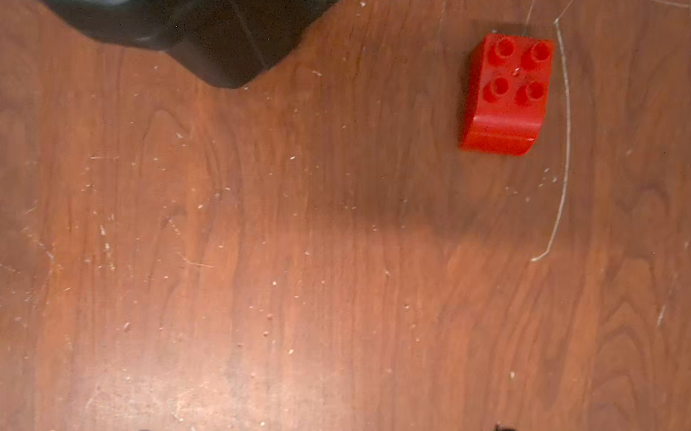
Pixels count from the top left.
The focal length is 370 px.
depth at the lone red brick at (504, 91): 19 cm
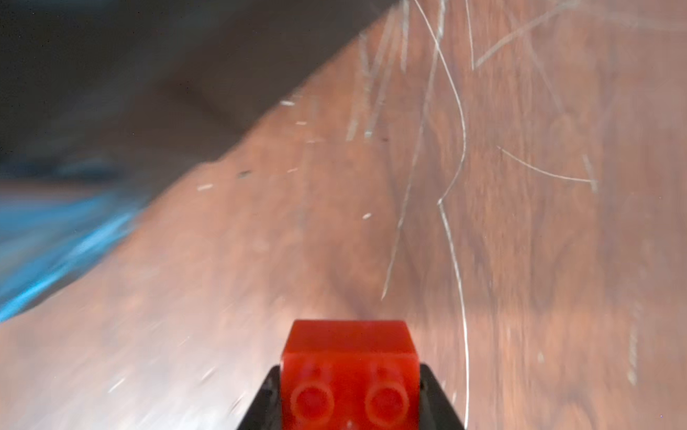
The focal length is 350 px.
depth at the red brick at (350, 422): 8 cm
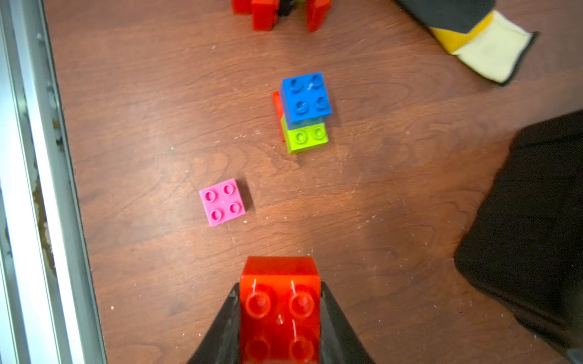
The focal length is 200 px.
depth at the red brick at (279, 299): 8 cm
